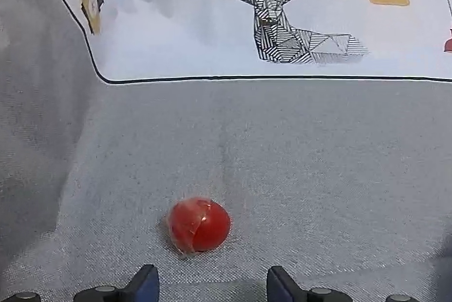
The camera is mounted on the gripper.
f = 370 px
- What does the small red tomato at (200, 226) measure across?
- 3.5 cm.
- Need to know the nearer one: the small red tomato at (200, 226) or the worktop at (323, 162).
- The small red tomato.
- How far are the worktop at (323, 162) and the small red tomato at (200, 226) from each other?
- 10.8 cm.
